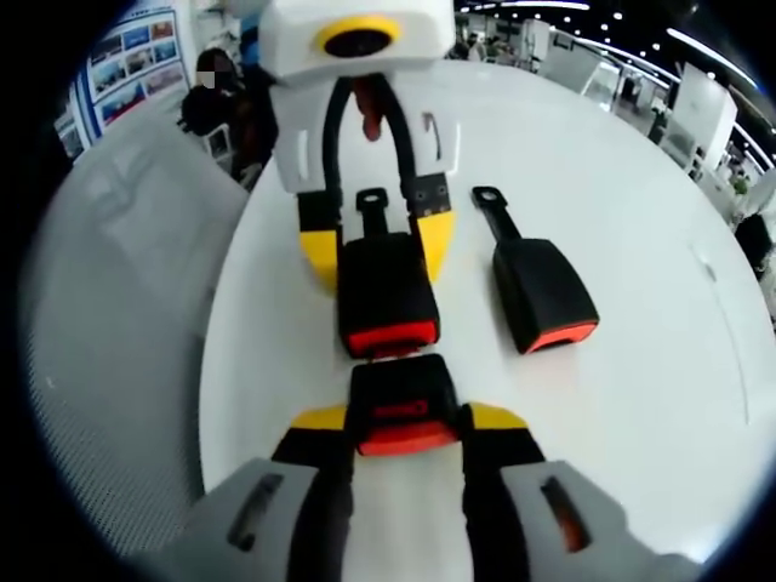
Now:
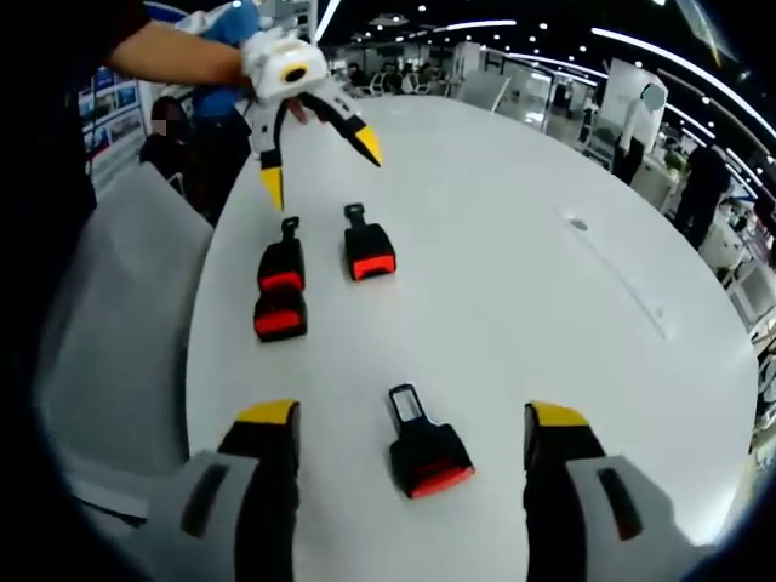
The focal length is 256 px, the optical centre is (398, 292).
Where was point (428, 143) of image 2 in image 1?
[544, 119]
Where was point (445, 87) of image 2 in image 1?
[514, 63]
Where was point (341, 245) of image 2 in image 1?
[486, 263]
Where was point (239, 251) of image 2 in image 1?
[290, 242]
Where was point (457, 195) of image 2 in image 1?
[611, 204]
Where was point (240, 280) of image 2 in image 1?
[292, 306]
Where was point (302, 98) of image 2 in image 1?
moved
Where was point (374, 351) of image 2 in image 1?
hidden
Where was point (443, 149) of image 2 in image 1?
[564, 130]
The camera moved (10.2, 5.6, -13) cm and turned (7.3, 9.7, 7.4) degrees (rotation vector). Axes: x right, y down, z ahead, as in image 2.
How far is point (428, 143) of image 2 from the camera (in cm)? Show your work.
Match in image 1: (544, 119)
Lens distortion: too large to triangulate
Estimated depth ≈ 57.5 cm
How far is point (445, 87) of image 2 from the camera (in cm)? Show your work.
Match in image 1: (514, 63)
Lens distortion: too large to triangulate
Estimated depth ≈ 330.6 cm
